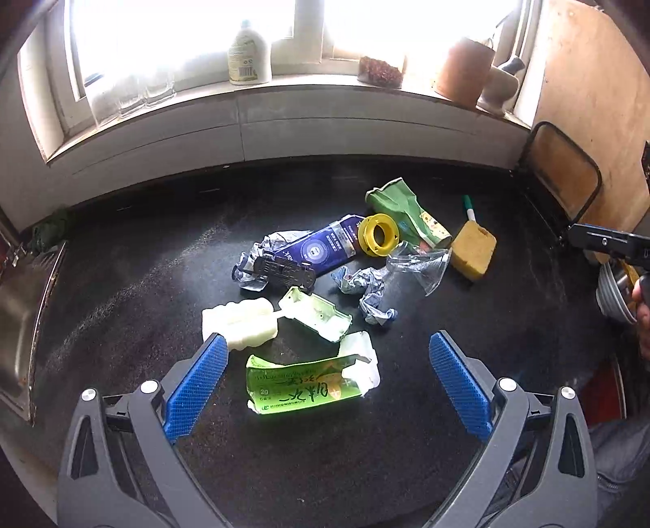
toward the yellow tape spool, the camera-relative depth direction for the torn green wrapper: farther
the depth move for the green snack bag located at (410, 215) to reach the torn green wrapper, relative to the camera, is closer
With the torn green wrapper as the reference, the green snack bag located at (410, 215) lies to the right in the picture.
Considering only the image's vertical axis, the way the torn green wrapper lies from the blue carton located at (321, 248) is down.
